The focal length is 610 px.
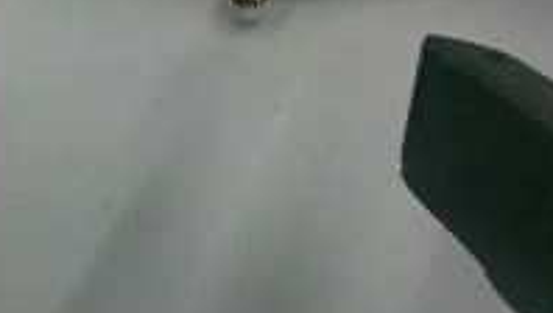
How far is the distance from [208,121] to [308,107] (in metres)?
0.025

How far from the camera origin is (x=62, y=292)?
12.2 cm

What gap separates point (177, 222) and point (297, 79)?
4.7 cm

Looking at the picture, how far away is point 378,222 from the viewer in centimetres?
14.0

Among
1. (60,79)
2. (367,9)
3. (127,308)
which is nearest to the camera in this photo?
(127,308)

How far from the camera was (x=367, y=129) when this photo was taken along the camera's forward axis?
15.0 cm

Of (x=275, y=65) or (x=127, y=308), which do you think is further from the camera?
(x=275, y=65)

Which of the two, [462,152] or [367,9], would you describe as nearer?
[462,152]

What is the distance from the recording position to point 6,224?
126 millimetres

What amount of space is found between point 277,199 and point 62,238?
0.158 feet

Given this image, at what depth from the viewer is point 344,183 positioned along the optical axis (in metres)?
0.143

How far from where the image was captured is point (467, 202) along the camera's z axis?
0.093 meters

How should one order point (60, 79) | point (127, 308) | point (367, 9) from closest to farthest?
1. point (127, 308)
2. point (60, 79)
3. point (367, 9)

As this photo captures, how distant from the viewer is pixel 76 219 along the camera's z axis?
0.129m

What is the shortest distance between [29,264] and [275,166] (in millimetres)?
59

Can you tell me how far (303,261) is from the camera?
13.3 cm

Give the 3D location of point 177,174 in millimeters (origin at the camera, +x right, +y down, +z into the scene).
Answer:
(-23, 4, 138)

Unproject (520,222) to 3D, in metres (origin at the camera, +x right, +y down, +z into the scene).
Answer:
(0.030, 0.008, 0.085)

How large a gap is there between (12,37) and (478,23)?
122 mm

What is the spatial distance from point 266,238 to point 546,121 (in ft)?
0.219

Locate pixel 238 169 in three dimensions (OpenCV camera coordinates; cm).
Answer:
(-0.9, 0.3, 14.1)

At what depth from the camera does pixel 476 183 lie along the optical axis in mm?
91
